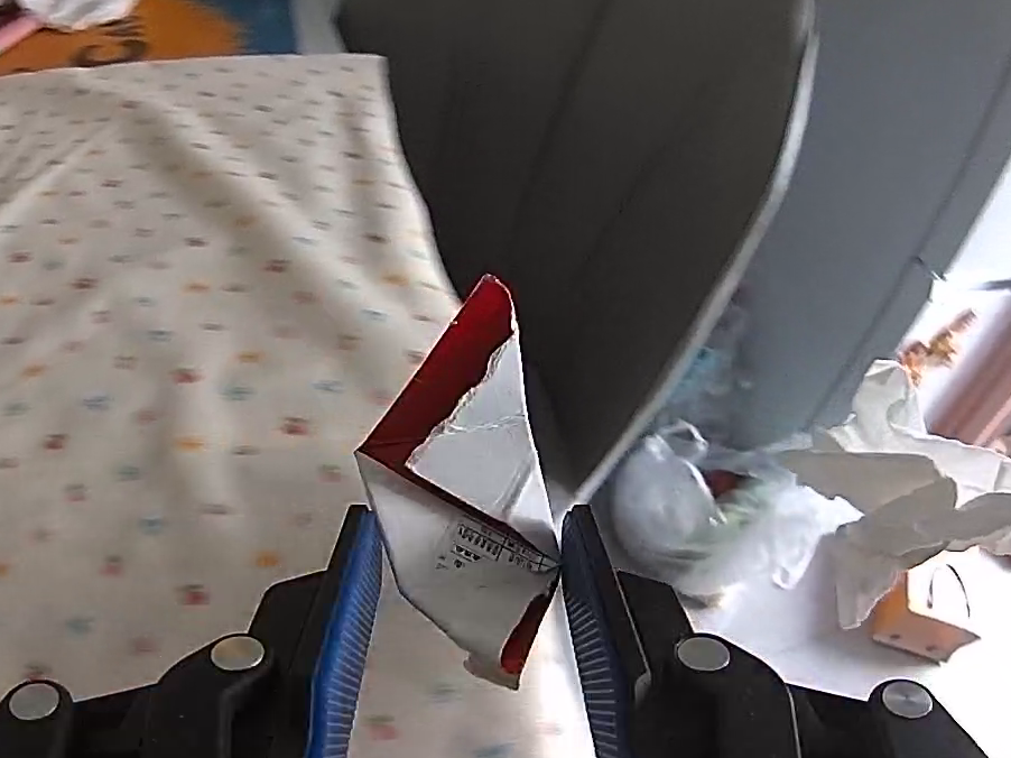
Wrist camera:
quick one: in the image, would the tissue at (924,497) go down or up to get to the dotted cloth at (27,370)?
up
In the photo, is the torn red-and-white paper wrapper right or left of the dotted cloth at (27,370)?
right
Can you confirm whether the torn red-and-white paper wrapper is narrower than 65 millimetres?
yep
